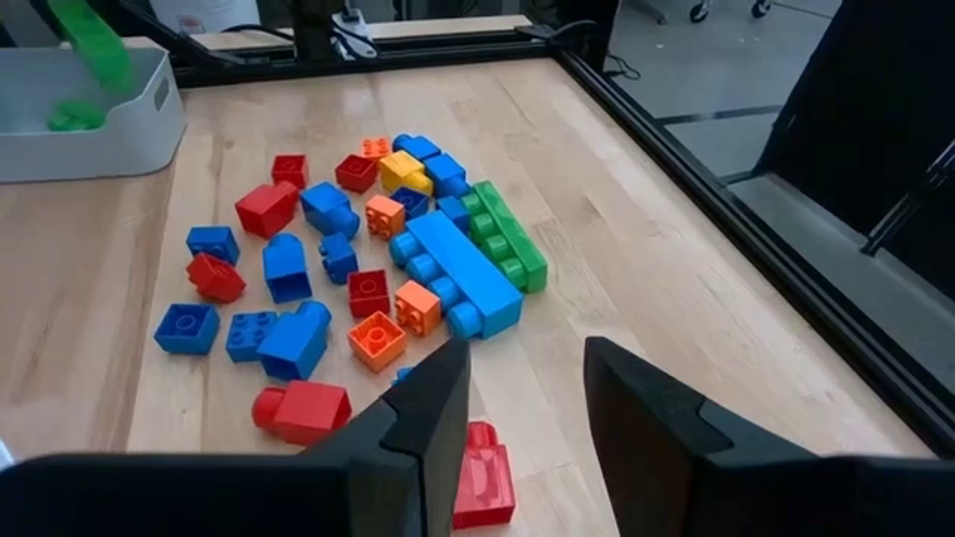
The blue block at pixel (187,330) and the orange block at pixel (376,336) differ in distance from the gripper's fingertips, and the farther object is the blue block.
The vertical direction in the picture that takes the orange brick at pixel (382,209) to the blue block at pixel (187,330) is down.
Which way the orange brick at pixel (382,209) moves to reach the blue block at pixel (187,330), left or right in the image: left.
